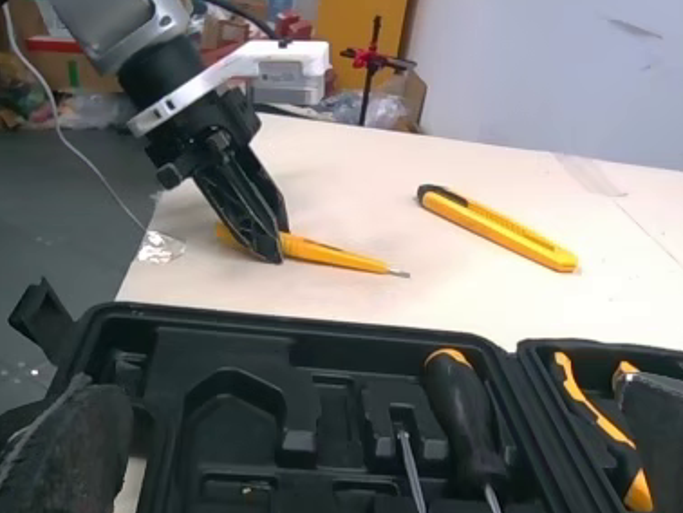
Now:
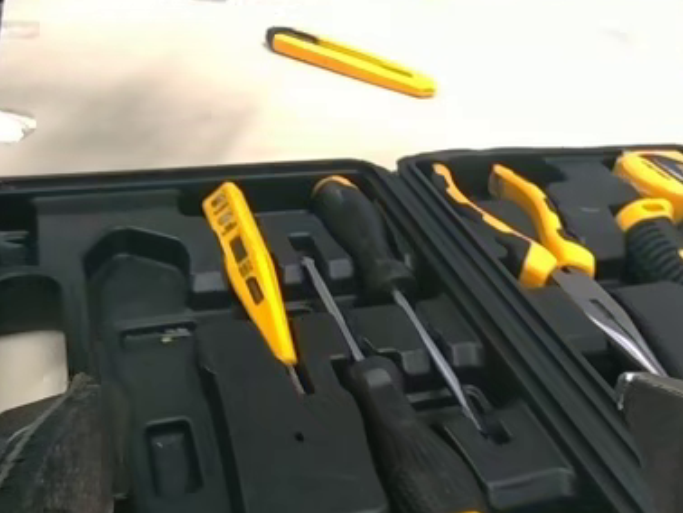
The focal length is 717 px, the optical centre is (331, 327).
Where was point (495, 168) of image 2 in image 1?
[622, 366]
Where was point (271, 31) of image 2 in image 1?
[423, 188]
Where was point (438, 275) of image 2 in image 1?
[535, 477]
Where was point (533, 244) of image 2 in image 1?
hidden
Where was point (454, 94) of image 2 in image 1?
[595, 274]
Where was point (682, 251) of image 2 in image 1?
out of view
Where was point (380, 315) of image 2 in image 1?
[465, 510]
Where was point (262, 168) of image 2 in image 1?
[378, 330]
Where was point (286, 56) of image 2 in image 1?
[434, 214]
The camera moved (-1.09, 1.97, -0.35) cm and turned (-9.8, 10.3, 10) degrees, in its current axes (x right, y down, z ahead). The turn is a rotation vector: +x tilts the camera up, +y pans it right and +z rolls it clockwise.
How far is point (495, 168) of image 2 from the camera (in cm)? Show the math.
In image 1: (622, 366)
Lens distortion: small
Corrected for the turn = (622, 366) rotated by (9.8, -10.3, -10) degrees = (475, 206)
Parallax in y = 206 - 168 = 38 px
Pixels from centre = 206 - 327 = -121 px
Depth = (focal length * move down - pixels from centre * move ahead) / parallax = (717 * 1.97 - (-121) * (-0.35)) / 38 = (1412.49 - 42.35) / 38 = 1370.14 / 38 = 36.1 cm
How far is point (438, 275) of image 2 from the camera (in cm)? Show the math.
In image 1: (535, 477)
Lens distortion: small
Corrected for the turn = (535, 477) rotated by (9.8, -10.3, -10) degrees = (410, 325)
Parallax in y = 325 - 275 = 50 px
Pixels from centre = 325 - 327 = -2 px
Depth = (focal length * move down - pixels from centre * move ahead) / parallax = (717 * 1.97 - (-2) * (-0.35)) / 50 = (1412.49 - 0.7) / 50 = 1411.79 / 50 = 28.2 cm
